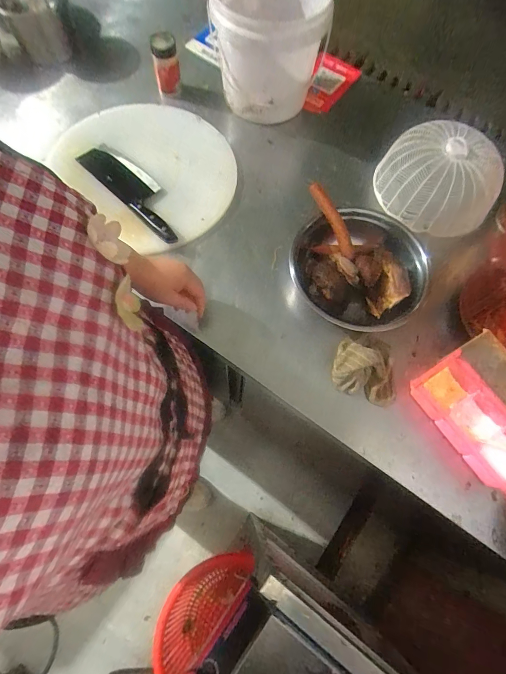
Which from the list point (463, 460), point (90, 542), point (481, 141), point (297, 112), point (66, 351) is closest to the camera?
point (66, 351)

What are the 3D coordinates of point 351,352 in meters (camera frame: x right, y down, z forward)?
(0.162, 0.025, 0.591)

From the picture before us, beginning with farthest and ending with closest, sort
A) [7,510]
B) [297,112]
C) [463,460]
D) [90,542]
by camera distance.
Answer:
[297,112], [463,460], [90,542], [7,510]

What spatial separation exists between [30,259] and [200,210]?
0.605m

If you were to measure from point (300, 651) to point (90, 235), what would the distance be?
1.868 ft

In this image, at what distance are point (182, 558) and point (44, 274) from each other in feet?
4.407

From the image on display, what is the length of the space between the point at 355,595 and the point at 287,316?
1.056 metres

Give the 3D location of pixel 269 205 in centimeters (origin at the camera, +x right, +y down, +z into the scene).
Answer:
(3.5, -27.8, 76.4)

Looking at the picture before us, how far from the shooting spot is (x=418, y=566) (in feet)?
3.637

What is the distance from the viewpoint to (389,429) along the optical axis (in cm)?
60.6

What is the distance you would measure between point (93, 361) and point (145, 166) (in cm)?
72.6

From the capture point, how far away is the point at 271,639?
0.486 metres

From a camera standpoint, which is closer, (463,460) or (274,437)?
(463,460)

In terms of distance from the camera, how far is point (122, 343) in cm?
24.7

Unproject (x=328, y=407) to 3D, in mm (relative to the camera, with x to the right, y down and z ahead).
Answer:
(127, 118, 608)

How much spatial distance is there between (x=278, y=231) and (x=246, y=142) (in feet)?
0.919

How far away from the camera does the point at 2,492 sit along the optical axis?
15.8 cm

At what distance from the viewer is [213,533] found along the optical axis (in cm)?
128.2

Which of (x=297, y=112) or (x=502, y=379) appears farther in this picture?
(x=297, y=112)

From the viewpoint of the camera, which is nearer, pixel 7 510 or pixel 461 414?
pixel 7 510

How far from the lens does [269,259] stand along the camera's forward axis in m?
0.707

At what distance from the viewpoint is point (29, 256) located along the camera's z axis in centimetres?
19.1

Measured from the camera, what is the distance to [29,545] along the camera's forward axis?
0.171m
